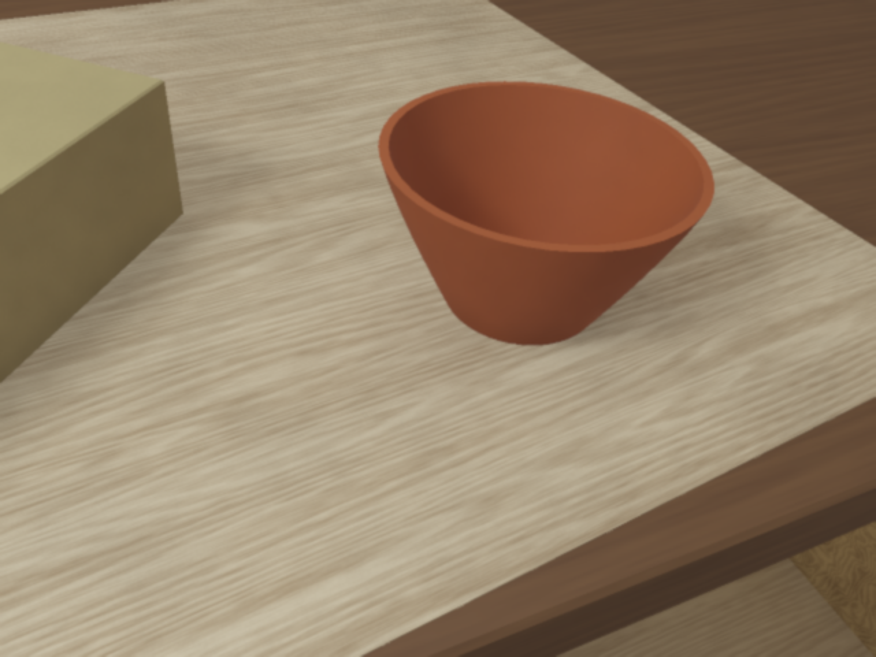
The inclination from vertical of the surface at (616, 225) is 25 degrees.
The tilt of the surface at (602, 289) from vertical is 24 degrees.
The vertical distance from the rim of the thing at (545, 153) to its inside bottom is 5.9 cm.
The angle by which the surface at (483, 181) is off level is 65 degrees.
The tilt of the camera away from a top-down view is 49 degrees.
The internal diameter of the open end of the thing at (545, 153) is 10.8 cm.
